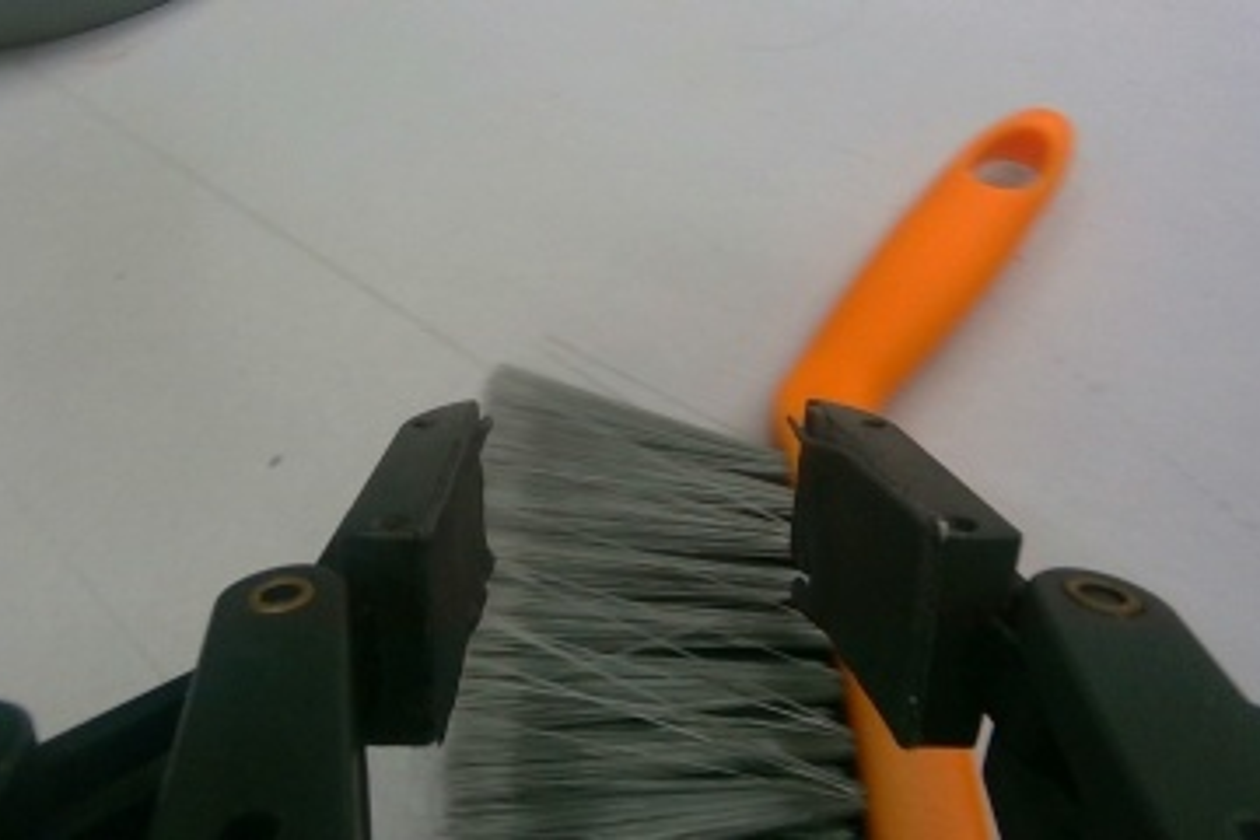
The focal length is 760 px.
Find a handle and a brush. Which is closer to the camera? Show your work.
Handle: pixel (943, 253), depth ≈ 17.0 cm
Brush: pixel (663, 715), depth ≈ 11.5 cm
Compare the depths: 11.5 < 17.0
Closer: brush
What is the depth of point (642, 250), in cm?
19.4
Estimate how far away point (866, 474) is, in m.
0.08
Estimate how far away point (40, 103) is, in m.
0.27
